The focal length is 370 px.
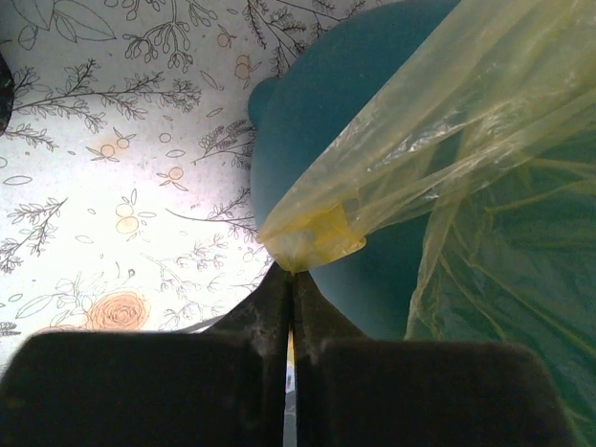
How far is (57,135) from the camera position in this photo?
182mm

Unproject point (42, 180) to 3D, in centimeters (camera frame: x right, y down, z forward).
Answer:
(-13.1, -2.2, 18.7)

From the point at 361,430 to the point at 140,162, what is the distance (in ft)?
0.693

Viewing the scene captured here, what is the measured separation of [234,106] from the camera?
22.9 centimetres

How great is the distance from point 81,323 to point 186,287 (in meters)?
0.068

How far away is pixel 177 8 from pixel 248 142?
0.085 metres

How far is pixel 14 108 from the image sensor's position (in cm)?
16.8

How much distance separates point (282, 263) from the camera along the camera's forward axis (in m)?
0.129

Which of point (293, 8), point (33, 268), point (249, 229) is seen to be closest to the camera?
point (33, 268)

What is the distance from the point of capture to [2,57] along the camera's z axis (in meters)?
0.154

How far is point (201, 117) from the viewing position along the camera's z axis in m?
0.220

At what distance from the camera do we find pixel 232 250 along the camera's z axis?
0.904ft

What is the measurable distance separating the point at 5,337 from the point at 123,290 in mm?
66

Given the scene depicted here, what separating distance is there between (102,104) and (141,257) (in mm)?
96

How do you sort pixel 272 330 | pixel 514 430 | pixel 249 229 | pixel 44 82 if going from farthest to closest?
pixel 249 229, pixel 44 82, pixel 272 330, pixel 514 430

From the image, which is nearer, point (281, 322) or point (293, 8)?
point (281, 322)

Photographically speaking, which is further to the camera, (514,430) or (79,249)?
(79,249)

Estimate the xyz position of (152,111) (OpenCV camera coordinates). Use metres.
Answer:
(-0.080, -0.062, 0.203)

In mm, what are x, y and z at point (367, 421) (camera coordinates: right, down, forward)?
(6, 16, 30)

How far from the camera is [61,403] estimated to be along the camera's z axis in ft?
0.099

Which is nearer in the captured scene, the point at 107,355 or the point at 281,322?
the point at 107,355

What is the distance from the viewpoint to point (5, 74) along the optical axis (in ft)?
0.509

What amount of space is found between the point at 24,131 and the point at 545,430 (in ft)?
0.713
